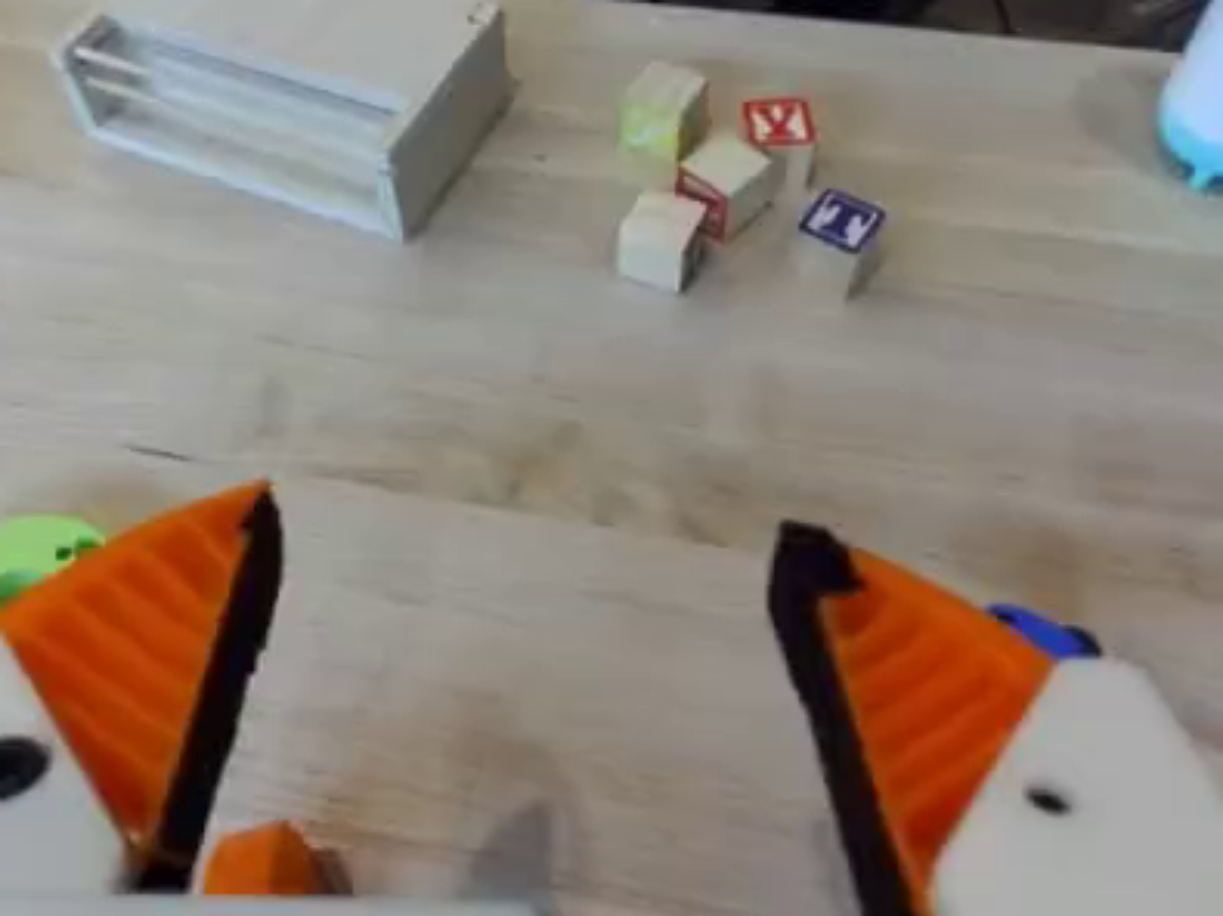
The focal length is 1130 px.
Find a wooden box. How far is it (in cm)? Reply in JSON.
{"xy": [286, 69], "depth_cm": 51.3}
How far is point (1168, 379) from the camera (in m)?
0.46
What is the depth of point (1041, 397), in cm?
46.1
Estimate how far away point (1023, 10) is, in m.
1.76
